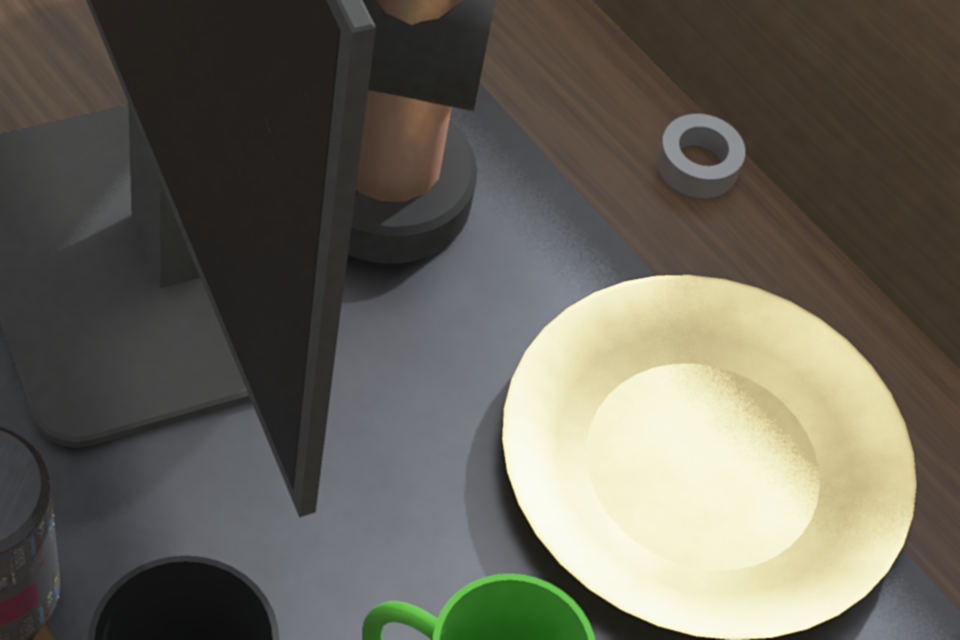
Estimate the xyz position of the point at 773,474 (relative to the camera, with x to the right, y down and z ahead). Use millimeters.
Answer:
(166, 87, 1108)

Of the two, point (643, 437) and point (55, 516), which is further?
point (643, 437)

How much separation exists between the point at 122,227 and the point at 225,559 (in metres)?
0.219

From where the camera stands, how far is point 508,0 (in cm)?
129.5

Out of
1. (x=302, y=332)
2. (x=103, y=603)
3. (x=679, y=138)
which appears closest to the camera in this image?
(x=302, y=332)

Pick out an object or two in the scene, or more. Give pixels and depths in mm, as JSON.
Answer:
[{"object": "plate", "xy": [709, 457], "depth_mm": 1109}]

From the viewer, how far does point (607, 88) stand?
4.143ft

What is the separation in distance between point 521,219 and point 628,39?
172 mm

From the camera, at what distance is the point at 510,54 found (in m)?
1.269

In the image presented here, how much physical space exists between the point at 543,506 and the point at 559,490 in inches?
0.74

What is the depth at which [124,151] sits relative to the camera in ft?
3.842

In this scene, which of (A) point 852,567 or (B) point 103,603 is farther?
(A) point 852,567

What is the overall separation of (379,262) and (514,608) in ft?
0.916

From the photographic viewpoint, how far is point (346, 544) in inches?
41.47

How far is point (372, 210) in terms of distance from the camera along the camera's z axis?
1.138m

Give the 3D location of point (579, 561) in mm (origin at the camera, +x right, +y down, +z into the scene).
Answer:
(53, 128, 1043)

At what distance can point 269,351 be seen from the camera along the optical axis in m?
0.854

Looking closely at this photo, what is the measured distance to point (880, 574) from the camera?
1.059m
